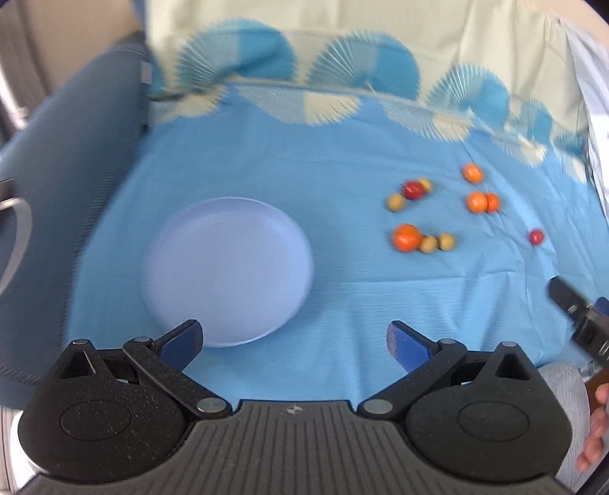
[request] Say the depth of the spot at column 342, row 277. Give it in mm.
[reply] Approx. 333 mm.
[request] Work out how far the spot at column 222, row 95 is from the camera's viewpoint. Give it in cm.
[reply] Approx. 49.8 cm.
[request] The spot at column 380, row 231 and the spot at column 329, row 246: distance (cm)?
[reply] Approx. 7.8 cm.
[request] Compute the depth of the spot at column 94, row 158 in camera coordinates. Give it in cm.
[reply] Approx. 31.0 cm.
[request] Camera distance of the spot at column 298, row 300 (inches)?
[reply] Approx. 11.4 in.
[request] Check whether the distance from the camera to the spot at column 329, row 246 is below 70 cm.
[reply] Yes.
